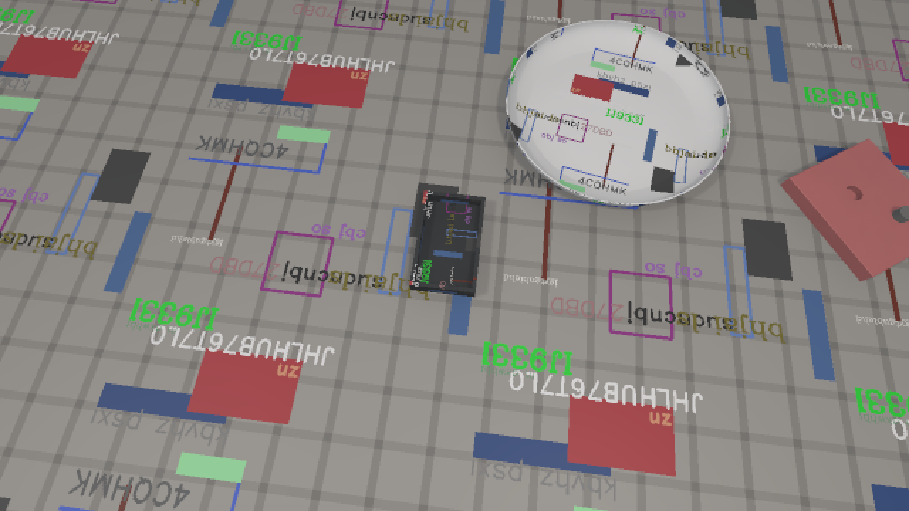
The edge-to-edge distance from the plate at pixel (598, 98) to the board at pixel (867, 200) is 57 mm.
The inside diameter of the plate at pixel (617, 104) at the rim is 185 mm.
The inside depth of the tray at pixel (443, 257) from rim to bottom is 10 mm.
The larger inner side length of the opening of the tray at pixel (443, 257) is 73 mm.
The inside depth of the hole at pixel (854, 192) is 5 mm.
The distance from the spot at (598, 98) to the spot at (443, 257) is 203 mm.
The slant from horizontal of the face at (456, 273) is 0°.
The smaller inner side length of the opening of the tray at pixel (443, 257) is 43 mm.
